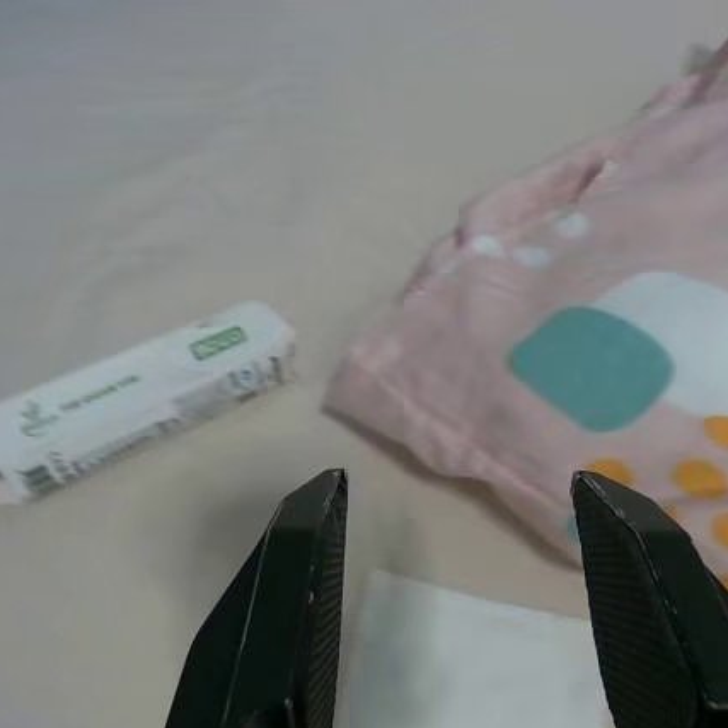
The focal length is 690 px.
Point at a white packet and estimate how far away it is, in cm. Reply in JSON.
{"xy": [115, 423], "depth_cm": 30.3}
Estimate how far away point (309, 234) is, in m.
0.396
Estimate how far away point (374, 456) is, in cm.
33.4
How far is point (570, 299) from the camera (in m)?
0.274
